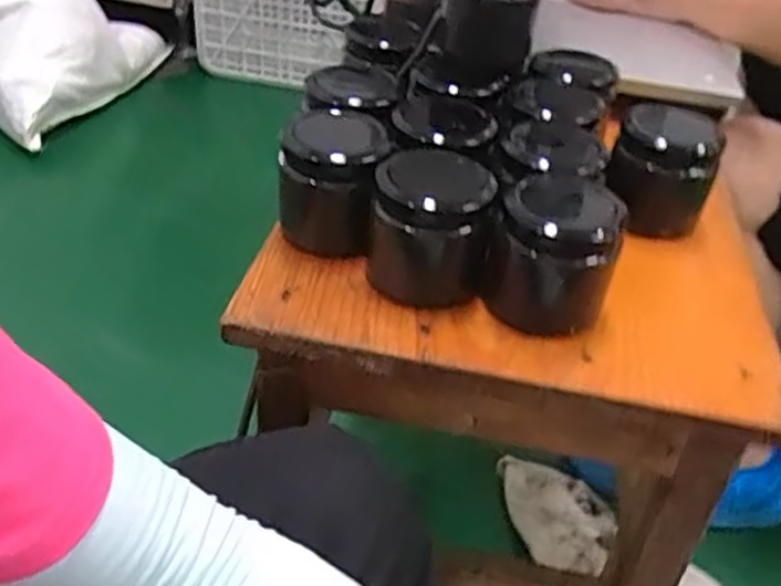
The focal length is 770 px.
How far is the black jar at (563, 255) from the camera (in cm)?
42.6
